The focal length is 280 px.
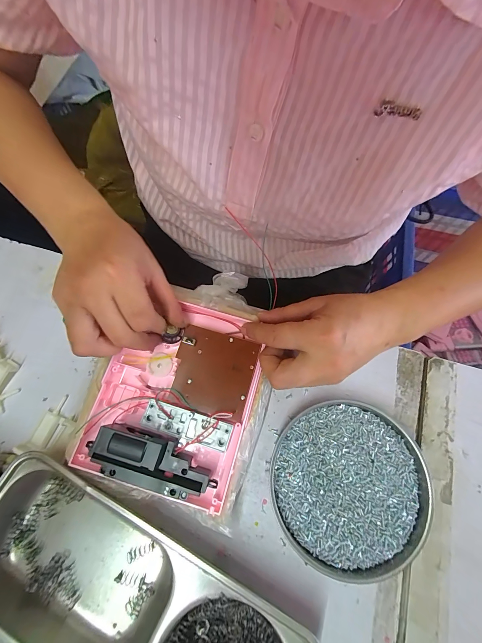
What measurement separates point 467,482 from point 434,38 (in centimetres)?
33.6

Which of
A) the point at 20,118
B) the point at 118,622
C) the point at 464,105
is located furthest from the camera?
the point at 20,118

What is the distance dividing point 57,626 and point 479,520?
36.8 cm

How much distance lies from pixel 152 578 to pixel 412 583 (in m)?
0.219

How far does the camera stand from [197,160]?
0.222 metres

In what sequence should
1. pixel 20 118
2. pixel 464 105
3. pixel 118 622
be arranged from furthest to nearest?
1. pixel 20 118
2. pixel 118 622
3. pixel 464 105

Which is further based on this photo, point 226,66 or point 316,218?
point 316,218

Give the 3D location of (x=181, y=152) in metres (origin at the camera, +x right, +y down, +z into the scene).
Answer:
(-0.046, -0.129, 0.217)

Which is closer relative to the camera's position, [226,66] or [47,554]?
[226,66]

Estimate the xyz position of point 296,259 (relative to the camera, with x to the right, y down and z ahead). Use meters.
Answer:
(0.071, -0.080, 0.366)

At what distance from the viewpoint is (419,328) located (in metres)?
0.257

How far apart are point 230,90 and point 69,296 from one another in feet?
0.600

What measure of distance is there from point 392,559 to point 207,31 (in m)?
0.398

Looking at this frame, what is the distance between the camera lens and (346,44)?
15.8cm

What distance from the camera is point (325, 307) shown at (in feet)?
0.811

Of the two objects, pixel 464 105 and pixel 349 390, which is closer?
pixel 464 105

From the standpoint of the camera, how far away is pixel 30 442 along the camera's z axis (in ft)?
0.893

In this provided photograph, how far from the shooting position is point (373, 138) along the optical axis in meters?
0.200

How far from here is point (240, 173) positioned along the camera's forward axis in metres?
0.230

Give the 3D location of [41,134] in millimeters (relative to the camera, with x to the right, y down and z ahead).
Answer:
(-184, -173, 263)

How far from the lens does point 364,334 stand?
24.0 centimetres

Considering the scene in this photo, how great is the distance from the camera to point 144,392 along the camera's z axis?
26.7 centimetres

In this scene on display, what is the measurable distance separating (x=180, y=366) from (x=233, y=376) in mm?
51
